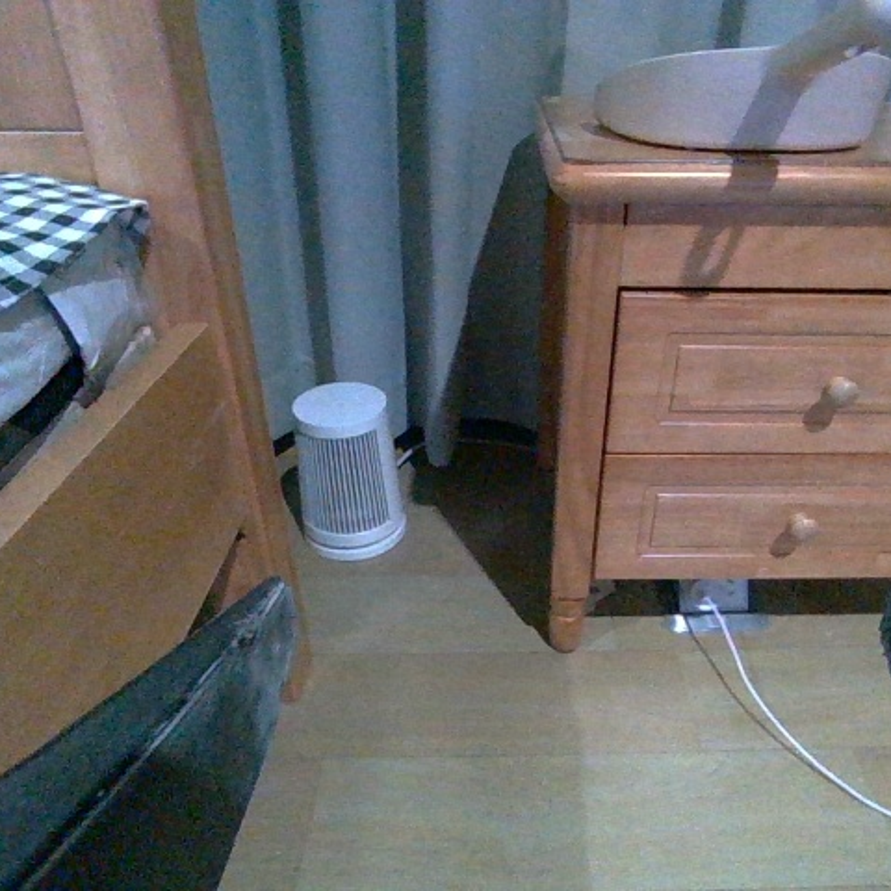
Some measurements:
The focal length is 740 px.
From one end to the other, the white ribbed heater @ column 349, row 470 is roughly 22.0cm.
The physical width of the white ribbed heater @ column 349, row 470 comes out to 11.9cm.
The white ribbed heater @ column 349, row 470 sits 86.5cm from the camera.
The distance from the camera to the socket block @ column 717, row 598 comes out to 85.9cm.
